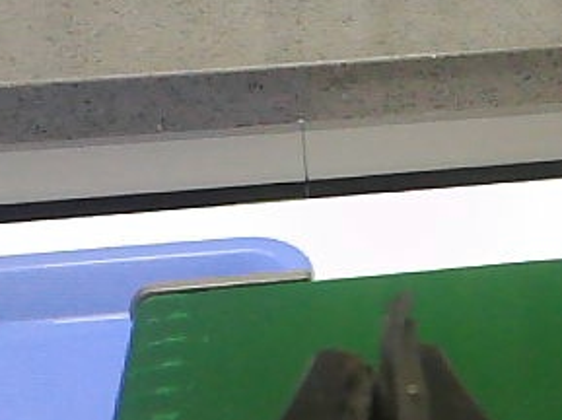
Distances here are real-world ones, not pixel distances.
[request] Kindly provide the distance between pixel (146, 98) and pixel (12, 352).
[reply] 15.8 centimeters
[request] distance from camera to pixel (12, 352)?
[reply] 50.8 centimeters
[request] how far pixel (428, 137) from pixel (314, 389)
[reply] 49.5 centimeters
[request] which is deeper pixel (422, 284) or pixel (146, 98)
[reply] pixel (146, 98)
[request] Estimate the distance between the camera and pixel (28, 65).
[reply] 57.4 centimeters
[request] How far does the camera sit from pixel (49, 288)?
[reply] 51.7 centimeters
